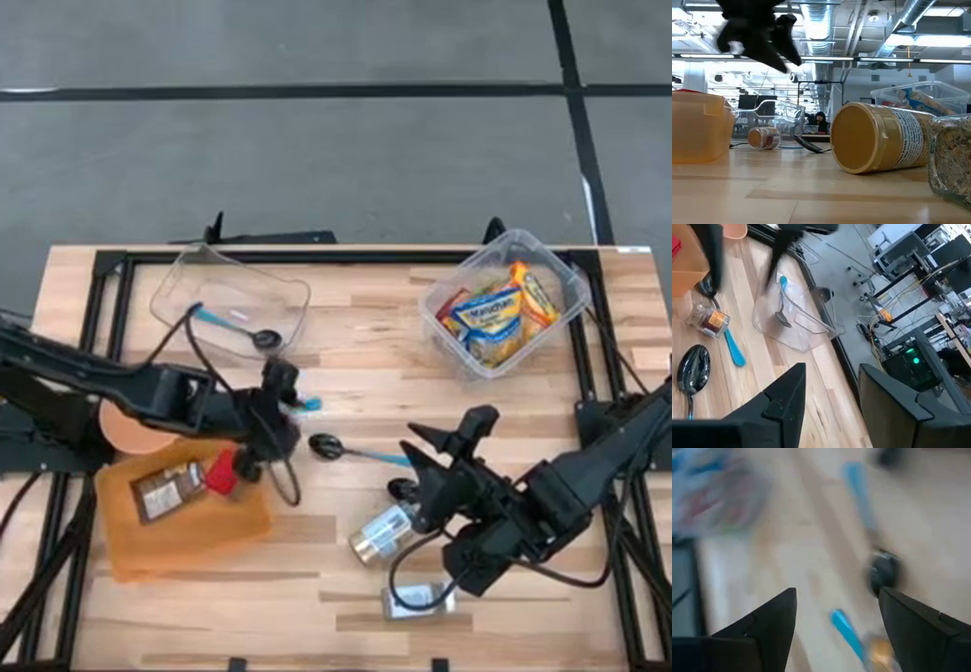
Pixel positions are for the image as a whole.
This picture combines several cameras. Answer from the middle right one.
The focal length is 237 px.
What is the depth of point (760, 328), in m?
0.468
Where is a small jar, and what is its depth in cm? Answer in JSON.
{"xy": [710, 319], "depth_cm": 36.3}
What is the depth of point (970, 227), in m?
3.710
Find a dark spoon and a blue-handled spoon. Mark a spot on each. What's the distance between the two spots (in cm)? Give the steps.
Dark spoon: at (693, 369), depth ≈ 30.7 cm
Blue-handled spoon: at (732, 348), depth ≈ 39.5 cm
Difference in the image plane ≈ 3.2 cm
Depth difference = 39.5 - 30.7 = 8.8 cm
Distance = √(difference in the image plane² + depth difference²) = √(3.2² + 8.8²) = 9.4 cm
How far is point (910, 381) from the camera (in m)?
2.817
